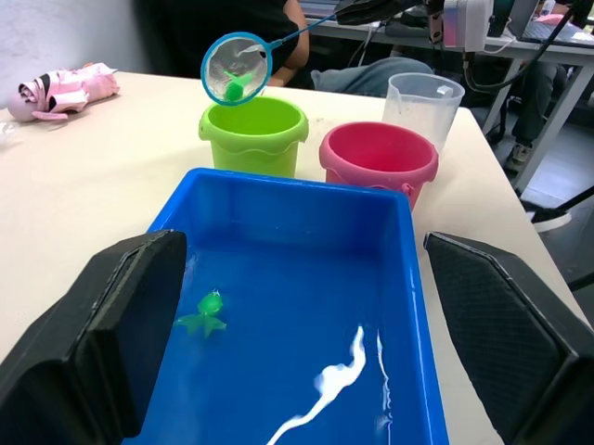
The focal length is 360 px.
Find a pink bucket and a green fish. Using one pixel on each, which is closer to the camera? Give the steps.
Pink bucket: pixel (376, 155), depth ~ 38.9 cm
Green fish: pixel (211, 305), depth ~ 26.5 cm
Comparison: 26.5 < 38.9
Answer: green fish
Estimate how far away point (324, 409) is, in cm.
21.7
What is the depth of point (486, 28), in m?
0.308
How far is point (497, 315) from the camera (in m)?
0.068
